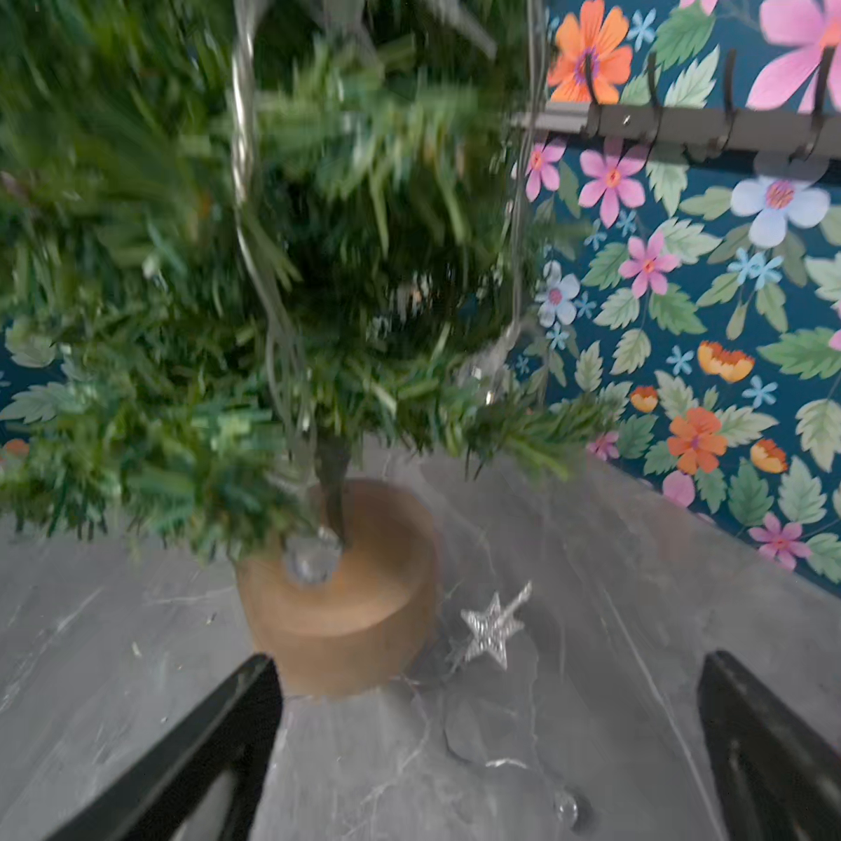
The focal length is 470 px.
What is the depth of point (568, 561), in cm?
50.9
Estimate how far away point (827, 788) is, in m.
0.063
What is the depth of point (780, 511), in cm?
53.5
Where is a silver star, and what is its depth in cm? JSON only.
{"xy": [495, 623], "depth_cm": 43.6}
